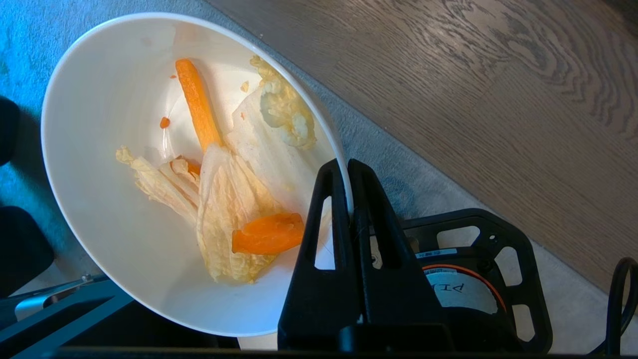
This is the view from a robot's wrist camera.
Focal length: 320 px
Looking through the camera, the surface at (80, 265) is about 112.5 centimetres away.
By my estimate, the surface at (526, 173) is 72.5 centimetres from the camera.
Between the surface at (33, 239) and the surface at (386, 19), the distance is 131.8 centimetres.
When the surface at (405, 170) and the surface at (33, 239) are compared by distance to the camera, the closer is the surface at (405, 170).
The camera is separated from the surface at (386, 19) by 69.5 centimetres.
The camera sees the surface at (561, 113) at a depth of 67.2 centimetres.
